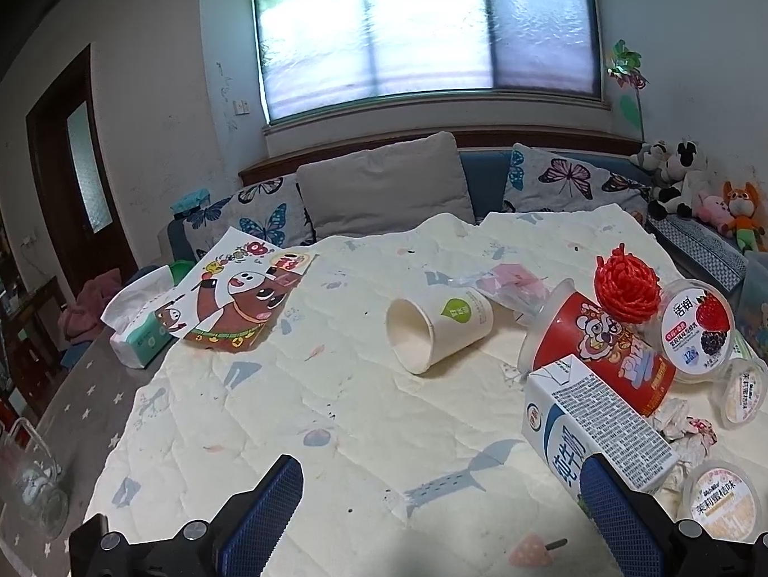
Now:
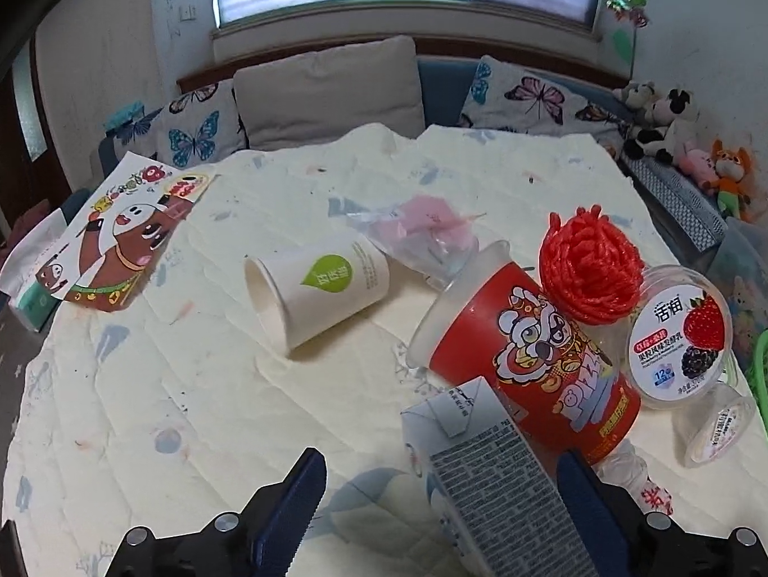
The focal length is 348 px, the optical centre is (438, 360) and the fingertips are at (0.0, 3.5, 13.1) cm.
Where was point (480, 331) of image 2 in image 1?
[566, 330]
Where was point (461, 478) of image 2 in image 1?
[572, 403]
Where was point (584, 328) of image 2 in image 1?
[629, 325]
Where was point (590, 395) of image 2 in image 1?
[640, 362]
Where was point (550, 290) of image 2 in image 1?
[604, 303]
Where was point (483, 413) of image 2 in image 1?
[577, 372]
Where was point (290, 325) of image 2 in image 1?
[435, 344]
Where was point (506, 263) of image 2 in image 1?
[574, 292]
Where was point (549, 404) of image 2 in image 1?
[615, 370]
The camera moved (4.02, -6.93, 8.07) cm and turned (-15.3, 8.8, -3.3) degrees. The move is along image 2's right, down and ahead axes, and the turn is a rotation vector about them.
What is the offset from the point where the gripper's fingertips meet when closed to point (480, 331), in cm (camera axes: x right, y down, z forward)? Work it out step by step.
Same point in image 1: (566, 330)
Lens distortion: small
Without the rotation = (566, 330) rotated by (15.3, -8.8, 3.3) degrees = (518, 242)
Shift in y = 242 - 331 = -89 px
Pixels from centre = 242 - 360 = -118 px
Depth = (focal length * move down - pixels from centre * move ahead) / shift = (348 * (-6.93) - (-118) * 8.07) / (-89) = (-2411.64 - (-952.26)) / (-89) = -1459.38 / (-89) = 16.4 cm
Right of the camera = (x - centre x) * depth / focal length = (480 - 438) * 16.4 / 348 = 2.0 cm
Down from the camera = (y - centre y) * depth / focal length = (331 - 360) * 16.4 / 348 = -1.4 cm
From the fingertips = (right, down, depth) - fingertips = (2.0, -1.4, 16.4) - (0.0, 3.5, 13.1) = (2.0, -4.9, 3.3) cm
Is that point where the fingertips would close? no
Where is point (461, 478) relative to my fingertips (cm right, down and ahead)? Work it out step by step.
Same point in image 1: (572, 403)
Lens distortion: small
Without the rotation = (572, 403) rotated by (15.3, -8.8, 3.3) degrees = (514, 315)
Shift in y = 315 - 478 = -163 px
Pixels from centre = 315 - 360 = -45 px
Depth = (focal length * move down - pixels from centre * move ahead) / shift = (348 * (-6.93) - (-45) * 8.07) / (-163) = (-2411.64 - (-363.15)) / (-163) = -2048.49 / (-163) = 12.6 cm
Right of the camera: about 0.9 cm
Down from the camera: about 4.5 cm
From the fingertips = (right, down, depth) - fingertips = (0.9, 4.5, 12.6) - (0.0, 3.5, 13.1) = (0.9, 1.0, -0.5) cm
Is that point where the fingertips would close? yes
